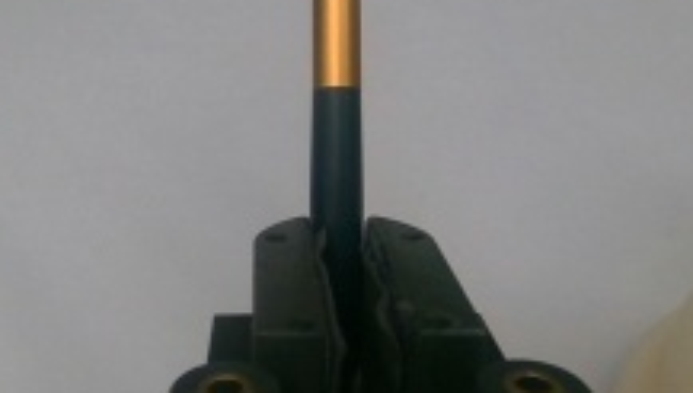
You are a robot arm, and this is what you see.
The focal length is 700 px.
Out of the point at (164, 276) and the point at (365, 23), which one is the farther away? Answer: point at (365, 23)
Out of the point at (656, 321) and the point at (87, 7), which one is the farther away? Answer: point at (87, 7)
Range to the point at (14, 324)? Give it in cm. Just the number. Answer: 20.2
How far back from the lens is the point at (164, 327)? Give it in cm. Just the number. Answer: 20.6
